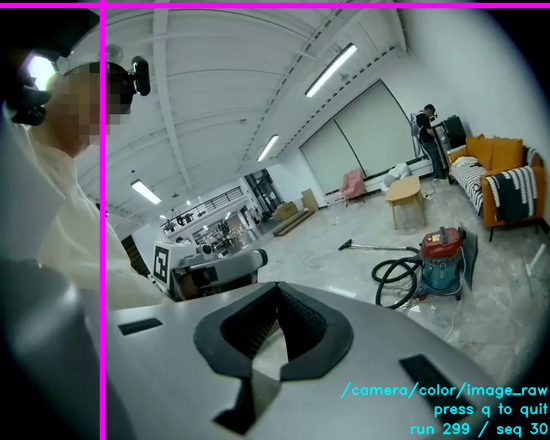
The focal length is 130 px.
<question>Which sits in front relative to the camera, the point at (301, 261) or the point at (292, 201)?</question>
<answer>The point at (301, 261) is in front.</answer>
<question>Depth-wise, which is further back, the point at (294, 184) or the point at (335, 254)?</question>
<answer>It would be the point at (294, 184).</answer>
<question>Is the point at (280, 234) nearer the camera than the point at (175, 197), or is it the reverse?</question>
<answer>The point at (175, 197) is in front.</answer>
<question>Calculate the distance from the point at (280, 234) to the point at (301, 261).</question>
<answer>That's roughly 7.8 feet.</answer>
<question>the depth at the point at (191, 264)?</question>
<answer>The point at (191, 264) sits about 0.6 feet away.</answer>
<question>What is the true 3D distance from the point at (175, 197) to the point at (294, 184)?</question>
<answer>I get 15.2 feet.</answer>
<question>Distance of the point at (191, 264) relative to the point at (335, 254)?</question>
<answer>6.6 feet or so.</answer>
